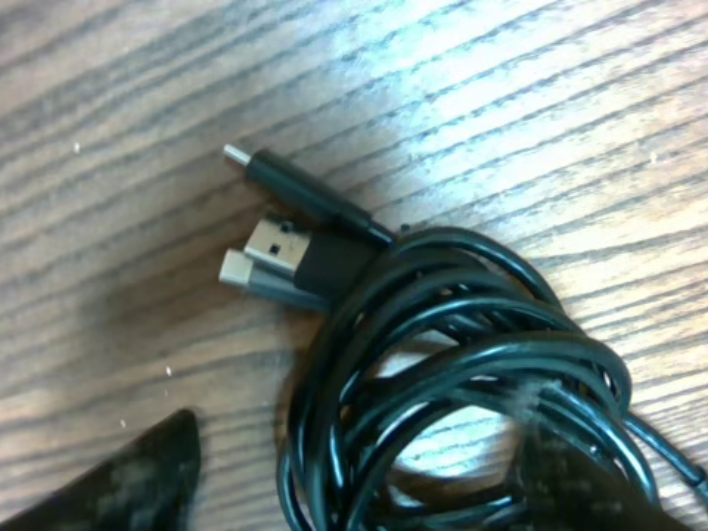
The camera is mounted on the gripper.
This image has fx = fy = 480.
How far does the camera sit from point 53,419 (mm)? 127 millimetres
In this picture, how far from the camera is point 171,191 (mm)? 116 millimetres
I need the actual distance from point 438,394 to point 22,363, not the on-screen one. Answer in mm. 105 millimetres
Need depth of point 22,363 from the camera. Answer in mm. 123 millimetres
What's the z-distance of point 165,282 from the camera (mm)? 120 millimetres
